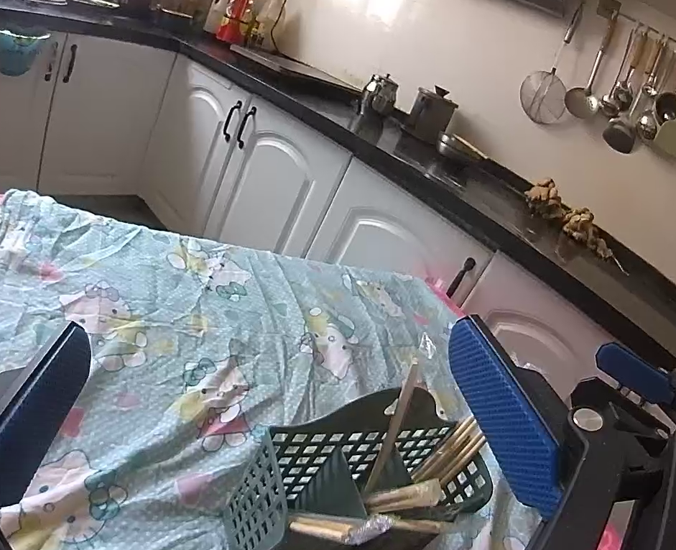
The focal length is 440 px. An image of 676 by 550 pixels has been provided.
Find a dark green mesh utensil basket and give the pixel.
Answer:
(322, 468)

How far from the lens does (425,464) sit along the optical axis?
0.349 metres

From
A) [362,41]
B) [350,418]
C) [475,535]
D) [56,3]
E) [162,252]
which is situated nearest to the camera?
[350,418]

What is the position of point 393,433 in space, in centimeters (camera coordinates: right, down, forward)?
(4.2, 11.2, 29.9)

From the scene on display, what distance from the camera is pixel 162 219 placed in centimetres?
151.1

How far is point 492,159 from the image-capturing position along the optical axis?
4.304ft

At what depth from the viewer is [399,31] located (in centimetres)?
142.0

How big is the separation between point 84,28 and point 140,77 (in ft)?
0.923

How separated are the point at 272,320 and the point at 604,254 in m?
0.929

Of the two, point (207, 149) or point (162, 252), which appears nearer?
point (162, 252)

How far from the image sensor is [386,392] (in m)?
0.292

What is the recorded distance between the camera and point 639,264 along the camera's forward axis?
1064 millimetres

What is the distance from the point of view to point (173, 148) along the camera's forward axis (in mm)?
1397

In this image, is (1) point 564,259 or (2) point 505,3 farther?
(2) point 505,3

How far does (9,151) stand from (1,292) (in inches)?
41.75

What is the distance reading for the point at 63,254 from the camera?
0.461 m

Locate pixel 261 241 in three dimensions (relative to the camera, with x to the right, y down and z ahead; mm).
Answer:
(-211, -91, 1208)

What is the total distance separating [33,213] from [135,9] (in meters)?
1.410
